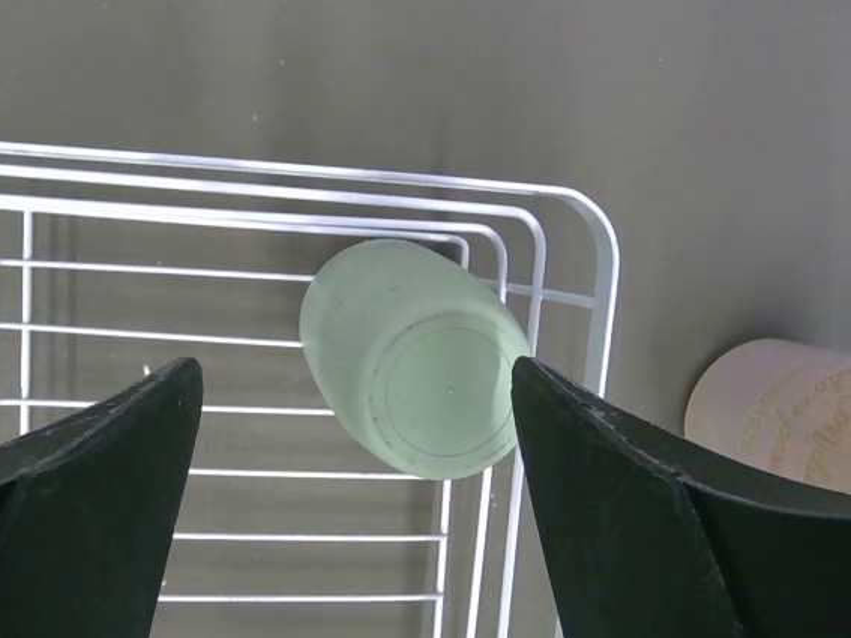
Operator: How much approach distance remains between the fingertips and the mint-green cup at (411,346), in inches? Return JSON.
Robot: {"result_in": 0.4}
Operator: How far laterally do the gripper fingers have to travel to be aligned with the mint-green cup at (411,346), in inches? Return JSON. Use signs: + is right.
Robot: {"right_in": 0.6}
